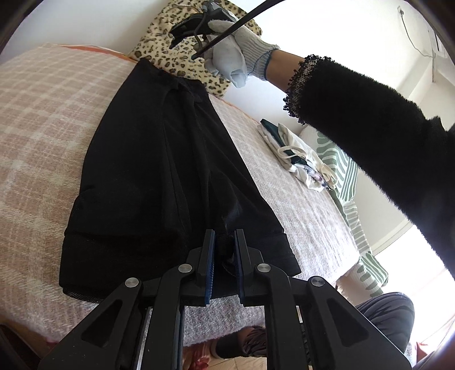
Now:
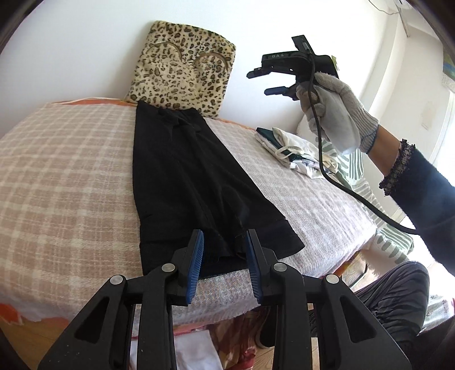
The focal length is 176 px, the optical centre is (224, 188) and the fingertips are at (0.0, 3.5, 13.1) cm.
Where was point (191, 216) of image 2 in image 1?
[155, 201]
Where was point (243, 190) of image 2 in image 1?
[238, 181]
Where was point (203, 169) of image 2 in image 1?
[193, 143]
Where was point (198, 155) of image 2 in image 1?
[191, 126]
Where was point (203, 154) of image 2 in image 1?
[196, 126]
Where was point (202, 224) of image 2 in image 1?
[168, 215]
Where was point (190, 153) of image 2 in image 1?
[182, 121]
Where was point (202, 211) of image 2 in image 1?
[173, 198]
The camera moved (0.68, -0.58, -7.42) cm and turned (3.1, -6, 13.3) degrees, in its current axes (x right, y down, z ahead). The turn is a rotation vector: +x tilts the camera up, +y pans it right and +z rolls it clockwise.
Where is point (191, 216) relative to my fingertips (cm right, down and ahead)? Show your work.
In image 1: (155, 201)
Lens distortion: small
Corrected for the turn = (155, 201) rotated by (-3.1, 6, -13.3) degrees = (181, 223)
Disparity in x = 181 - 191 = -10 px
Pixels from centre = 181 - 224 = -43 px
Depth = (focal length * move right - pixels from centre * move ahead) / disparity = (176 * 0.68 - (-43) * (-7.42)) / (-10) = (119.68 - 319.06) / (-10) = -199.38 / (-10) = 19.9 cm
Right of the camera = (x - centre x) * depth / focal length = (191 - 224) * 19.9 / 176 = -3.7 cm
Down from the camera = (y - centre y) * depth / focal length = (216 - 188) * 19.9 / 176 = 3.2 cm
Offset = (right, down, depth) - fingertips = (-3.7, 3.2, 19.9) - (0.0, 3.5, 13.1) = (-3.7, -0.3, 6.8) cm
Is that point where the fingertips would close? no
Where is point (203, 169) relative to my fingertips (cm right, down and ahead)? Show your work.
In image 1: (193, 143)
Lens distortion: small
Corrected for the turn = (193, 143) rotated by (-3.1, 6, -13.3) degrees = (204, 160)
Disparity in y = 160 - 169 = -9 px, too small to triangulate
Depth ≈ 29.6 cm
Right of the camera = (x - centre x) * depth / focal length = (203 - 224) * 29.6 / 176 = -3.5 cm
Down from the camera = (y - centre y) * depth / focal length = (169 - 188) * 29.6 / 176 = -3.2 cm
Offset = (right, down, depth) - fingertips = (-3.5, -3.2, 29.6) - (0.0, 3.5, 13.1) = (-3.5, -6.7, 16.5) cm
Is that point where the fingertips would close? no
